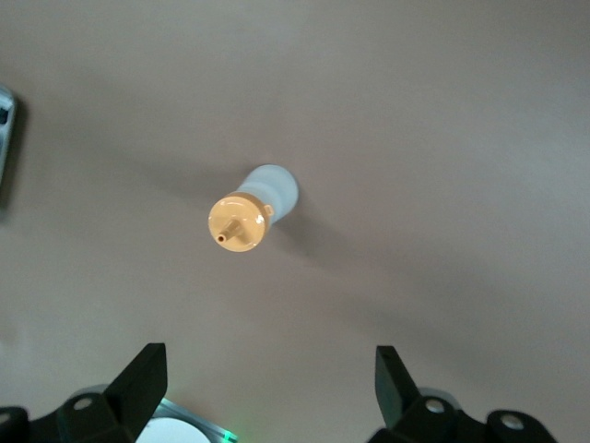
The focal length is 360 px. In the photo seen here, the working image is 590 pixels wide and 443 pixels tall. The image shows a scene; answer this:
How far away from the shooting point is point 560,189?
420 mm

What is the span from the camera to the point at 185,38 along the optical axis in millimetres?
433

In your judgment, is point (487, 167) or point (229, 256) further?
point (229, 256)

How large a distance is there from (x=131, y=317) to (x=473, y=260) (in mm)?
512

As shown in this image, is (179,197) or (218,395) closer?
(179,197)

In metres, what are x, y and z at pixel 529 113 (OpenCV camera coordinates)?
(0.265, -0.125, 0.402)

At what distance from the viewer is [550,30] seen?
37.8 centimetres

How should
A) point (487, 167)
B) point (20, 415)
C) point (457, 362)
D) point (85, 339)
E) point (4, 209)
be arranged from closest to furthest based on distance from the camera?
point (20, 415), point (487, 167), point (457, 362), point (4, 209), point (85, 339)

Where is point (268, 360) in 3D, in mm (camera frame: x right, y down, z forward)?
(-44, 211, 548)

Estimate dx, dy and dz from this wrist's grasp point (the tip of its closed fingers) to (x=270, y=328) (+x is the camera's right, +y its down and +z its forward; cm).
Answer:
(-2.9, 9.7, 36.8)

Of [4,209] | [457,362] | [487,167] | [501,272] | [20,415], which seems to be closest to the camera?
[20,415]

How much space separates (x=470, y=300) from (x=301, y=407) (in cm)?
30.8

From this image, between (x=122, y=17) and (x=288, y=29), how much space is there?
0.209m

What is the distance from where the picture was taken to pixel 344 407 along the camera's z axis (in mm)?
553

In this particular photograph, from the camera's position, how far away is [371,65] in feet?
1.351

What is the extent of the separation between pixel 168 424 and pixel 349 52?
63.2 centimetres

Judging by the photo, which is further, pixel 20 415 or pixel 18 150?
pixel 18 150

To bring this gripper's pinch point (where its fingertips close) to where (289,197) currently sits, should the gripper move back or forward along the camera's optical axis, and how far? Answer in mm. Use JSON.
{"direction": "forward", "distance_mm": 270}

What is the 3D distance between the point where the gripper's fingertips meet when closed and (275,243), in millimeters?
330

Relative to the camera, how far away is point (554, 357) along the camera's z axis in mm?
481

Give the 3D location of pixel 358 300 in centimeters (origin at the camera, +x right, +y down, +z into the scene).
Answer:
(8.5, 10.8, 49.8)

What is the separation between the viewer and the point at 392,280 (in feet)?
1.582

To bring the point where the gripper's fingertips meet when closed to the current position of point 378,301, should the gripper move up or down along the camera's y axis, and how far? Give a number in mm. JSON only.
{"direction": "down", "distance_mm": 49}

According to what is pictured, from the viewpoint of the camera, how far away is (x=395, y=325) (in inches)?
19.71

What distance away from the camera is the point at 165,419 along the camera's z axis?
60.1 centimetres

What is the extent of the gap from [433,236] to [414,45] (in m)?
0.229

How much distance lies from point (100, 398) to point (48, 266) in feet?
1.838
